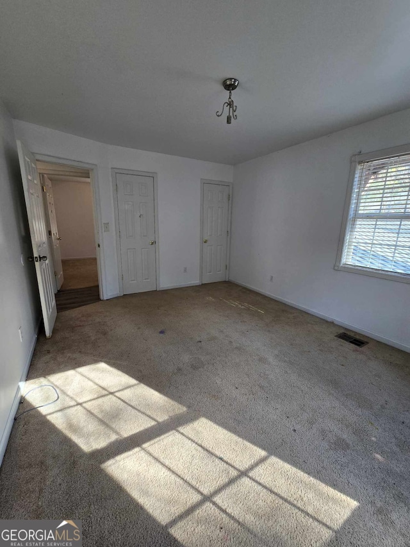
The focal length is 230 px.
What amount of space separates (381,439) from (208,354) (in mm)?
1463

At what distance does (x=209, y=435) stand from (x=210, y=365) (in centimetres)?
74

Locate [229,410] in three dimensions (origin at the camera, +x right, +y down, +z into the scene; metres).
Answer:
(0.18, 1.03, 1.70)

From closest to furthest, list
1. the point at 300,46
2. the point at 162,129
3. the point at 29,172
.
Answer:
1. the point at 300,46
2. the point at 29,172
3. the point at 162,129

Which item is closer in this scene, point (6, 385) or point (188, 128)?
point (6, 385)

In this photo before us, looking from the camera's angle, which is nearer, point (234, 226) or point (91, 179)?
point (91, 179)

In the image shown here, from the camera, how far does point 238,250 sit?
4879 millimetres

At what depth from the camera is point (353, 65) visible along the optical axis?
167 centimetres

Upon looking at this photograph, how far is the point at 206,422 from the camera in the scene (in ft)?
5.22

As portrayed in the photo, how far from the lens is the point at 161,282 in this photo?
448 centimetres

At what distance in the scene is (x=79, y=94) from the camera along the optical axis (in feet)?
6.92

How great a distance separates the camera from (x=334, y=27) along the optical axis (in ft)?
4.45

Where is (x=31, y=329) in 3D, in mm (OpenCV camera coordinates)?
(-1880, 605, 2459)

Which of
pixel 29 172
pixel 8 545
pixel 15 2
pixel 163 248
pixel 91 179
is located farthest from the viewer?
pixel 163 248

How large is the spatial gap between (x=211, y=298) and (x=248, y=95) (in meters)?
2.90

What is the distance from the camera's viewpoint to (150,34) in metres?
1.44

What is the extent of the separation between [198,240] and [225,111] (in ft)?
8.32

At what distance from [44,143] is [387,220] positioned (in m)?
4.32

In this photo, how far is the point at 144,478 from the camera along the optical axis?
1.24m

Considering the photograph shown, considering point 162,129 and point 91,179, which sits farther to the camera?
point 91,179

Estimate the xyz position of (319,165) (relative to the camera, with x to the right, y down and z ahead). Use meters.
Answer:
(1.59, -1.50, 3.14)

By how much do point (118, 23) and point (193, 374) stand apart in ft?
8.40

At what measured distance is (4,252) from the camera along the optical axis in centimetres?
183
